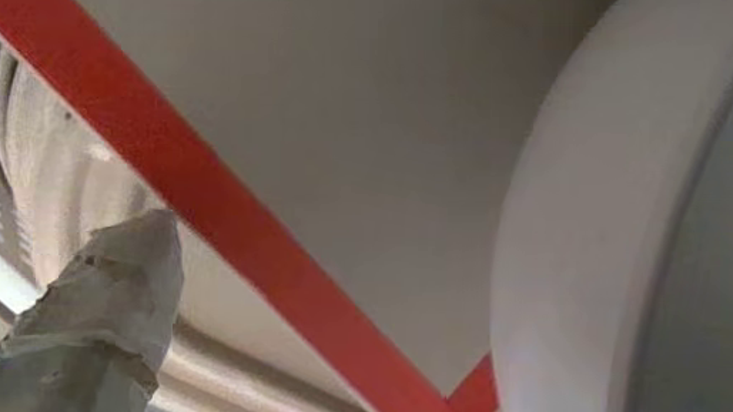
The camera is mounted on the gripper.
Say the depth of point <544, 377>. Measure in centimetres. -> 10.0 centimetres
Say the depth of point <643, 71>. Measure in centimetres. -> 9.6 centimetres
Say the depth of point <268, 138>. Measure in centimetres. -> 13.1 centimetres
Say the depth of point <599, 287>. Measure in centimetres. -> 9.0 centimetres
